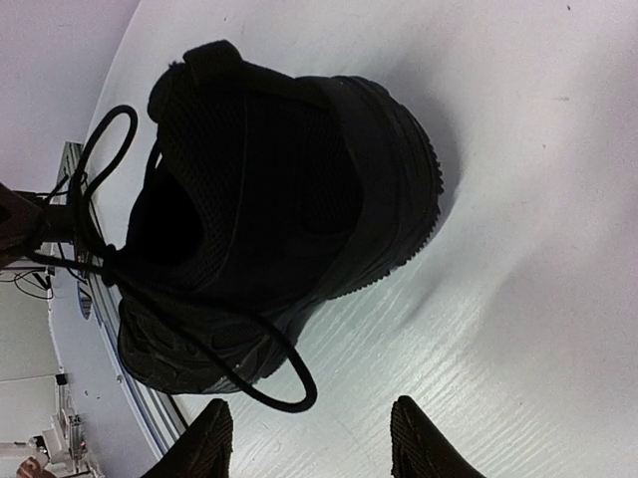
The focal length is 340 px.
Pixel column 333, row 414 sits 18.4 cm from the camera.
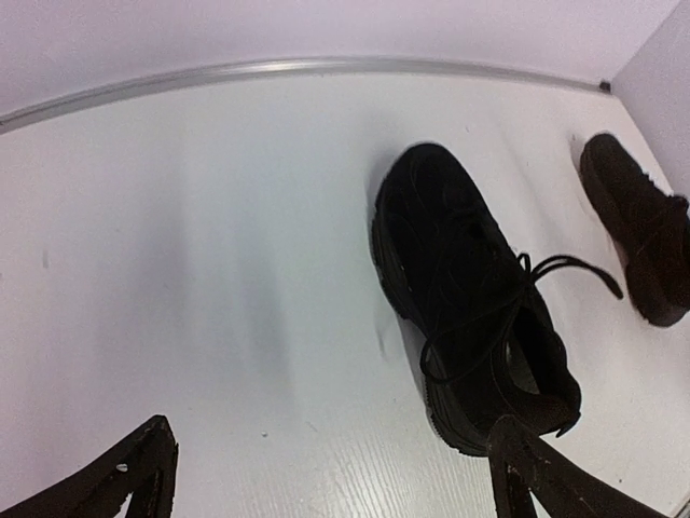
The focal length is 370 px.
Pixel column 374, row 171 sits 37.1 cm from the camera.
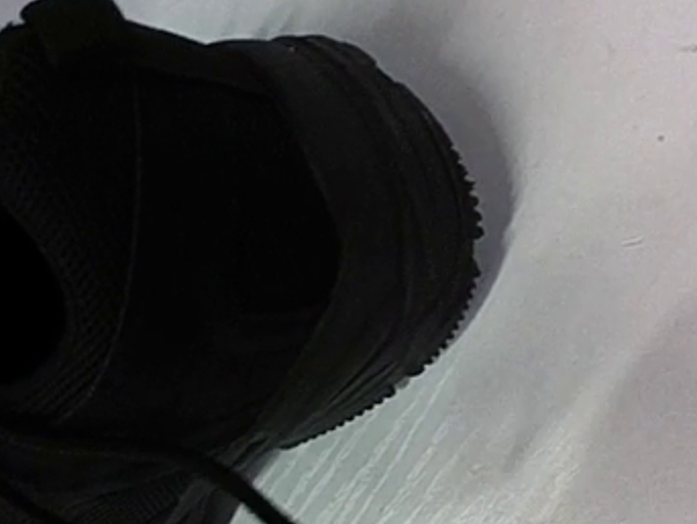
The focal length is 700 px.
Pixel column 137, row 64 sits 10.8 cm from the camera.
